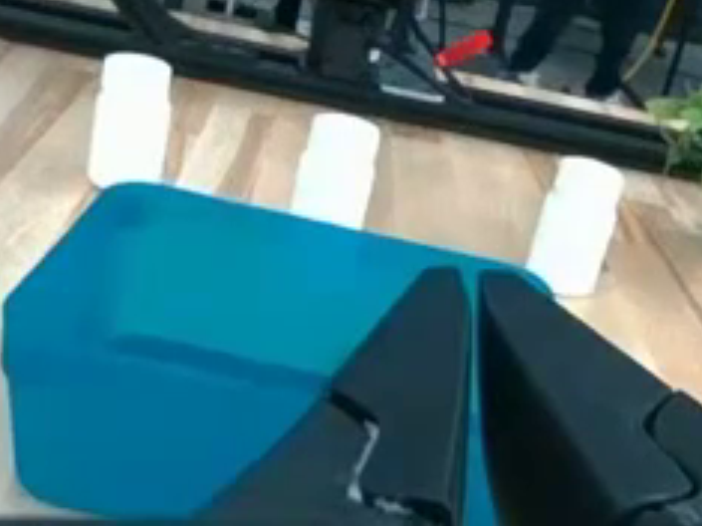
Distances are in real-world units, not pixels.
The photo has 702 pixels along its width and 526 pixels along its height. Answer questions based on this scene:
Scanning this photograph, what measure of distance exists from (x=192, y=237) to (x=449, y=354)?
0.334 meters

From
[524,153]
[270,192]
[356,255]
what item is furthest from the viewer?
[524,153]

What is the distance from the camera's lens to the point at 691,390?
1.582 ft

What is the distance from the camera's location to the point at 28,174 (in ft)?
1.783

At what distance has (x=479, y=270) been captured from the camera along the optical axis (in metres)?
0.403

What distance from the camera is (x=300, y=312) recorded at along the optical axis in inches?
16.45

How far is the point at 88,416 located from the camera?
304 millimetres

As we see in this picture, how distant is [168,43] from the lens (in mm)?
754

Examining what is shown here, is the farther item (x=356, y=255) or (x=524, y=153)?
(x=524, y=153)

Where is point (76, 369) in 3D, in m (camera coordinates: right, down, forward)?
(-0.081, 0.031, 0.296)

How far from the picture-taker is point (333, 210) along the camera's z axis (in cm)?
51.4

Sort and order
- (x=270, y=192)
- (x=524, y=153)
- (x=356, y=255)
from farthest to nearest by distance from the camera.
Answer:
1. (x=524, y=153)
2. (x=270, y=192)
3. (x=356, y=255)

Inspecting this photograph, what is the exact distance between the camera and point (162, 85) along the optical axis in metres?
0.534

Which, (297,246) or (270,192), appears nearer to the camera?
(297,246)

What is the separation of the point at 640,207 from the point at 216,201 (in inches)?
15.68

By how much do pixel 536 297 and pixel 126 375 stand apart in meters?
0.216

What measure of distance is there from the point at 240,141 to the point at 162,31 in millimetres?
159

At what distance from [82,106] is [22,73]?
6.4 cm

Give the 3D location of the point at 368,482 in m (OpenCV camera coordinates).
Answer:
(0.001, 0.014, 0.064)

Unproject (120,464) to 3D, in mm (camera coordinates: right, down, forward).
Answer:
(-70, 61, 311)

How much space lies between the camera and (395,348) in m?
0.085

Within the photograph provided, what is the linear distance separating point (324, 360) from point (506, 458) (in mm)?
336

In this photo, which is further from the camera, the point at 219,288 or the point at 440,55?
the point at 440,55
